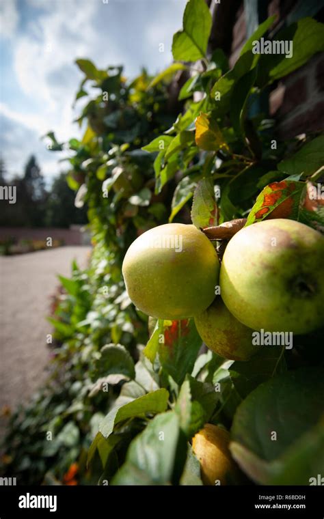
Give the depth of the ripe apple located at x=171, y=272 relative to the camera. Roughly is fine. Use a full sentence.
Measured from the camera, the ripe apple located at x=171, y=272 is 25 centimeters away.
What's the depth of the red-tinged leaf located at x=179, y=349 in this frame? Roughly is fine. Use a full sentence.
From the lens, the red-tinged leaf located at x=179, y=349 is about 35 centimeters away.
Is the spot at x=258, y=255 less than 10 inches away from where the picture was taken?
Yes
